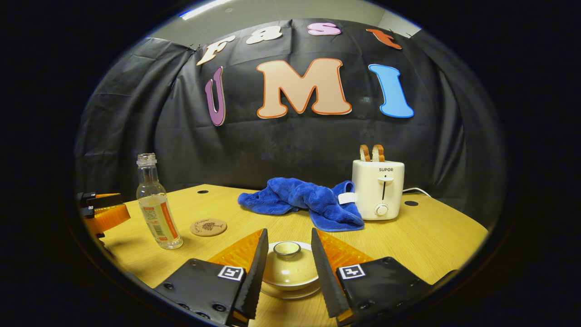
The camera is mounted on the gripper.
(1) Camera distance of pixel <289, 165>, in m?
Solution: Depth: 0.617 m.
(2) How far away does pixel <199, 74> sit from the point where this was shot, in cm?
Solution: Estimated at 57.8 cm.
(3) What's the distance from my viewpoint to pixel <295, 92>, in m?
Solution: I'd say 0.541 m.
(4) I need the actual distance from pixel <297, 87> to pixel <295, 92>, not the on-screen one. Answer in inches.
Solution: Around 1.1 in, point to point.
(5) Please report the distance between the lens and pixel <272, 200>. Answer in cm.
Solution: Approximately 43.3 cm.
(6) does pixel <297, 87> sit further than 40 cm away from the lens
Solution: Yes
